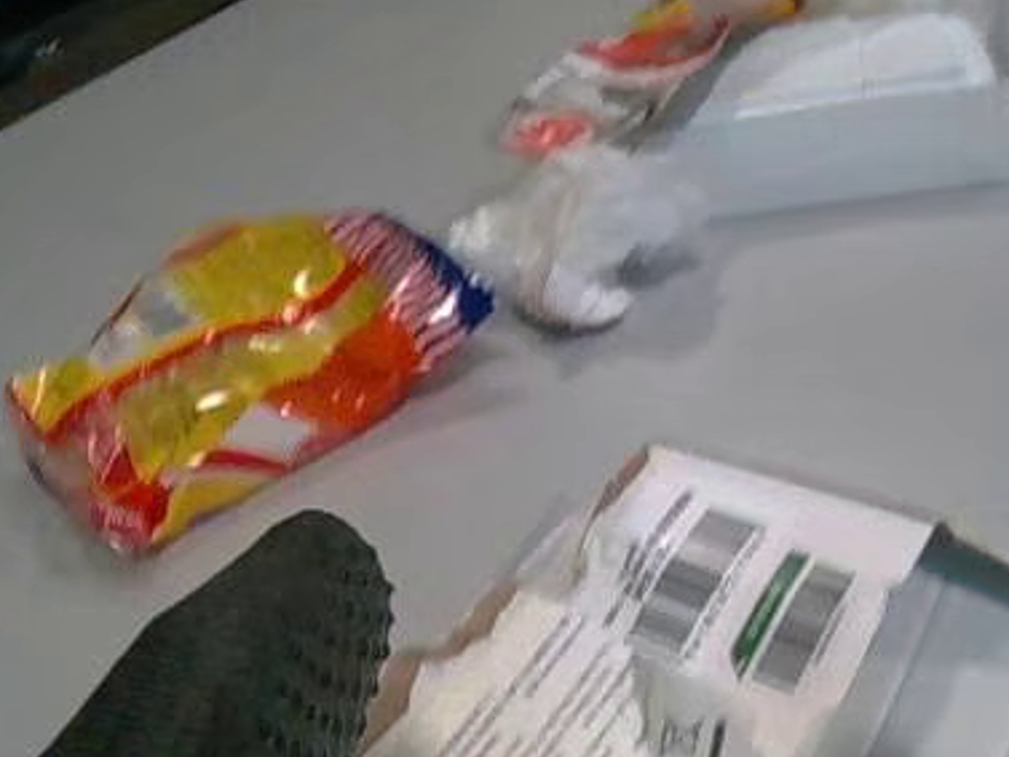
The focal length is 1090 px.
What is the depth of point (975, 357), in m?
0.259
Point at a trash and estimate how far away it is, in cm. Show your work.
Location: (282, 330)
Edges: (38, 477), (428, 243)
Apparent size = sqrt((428 - 38)**2 + (477 - 243)**2) = 455 px
True size ~ 12.2 cm
Distance = focal length * true size / apparent size = 1090 * 12.2 / 455 = 29.2 cm
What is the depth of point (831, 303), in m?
0.292
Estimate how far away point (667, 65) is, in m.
0.366
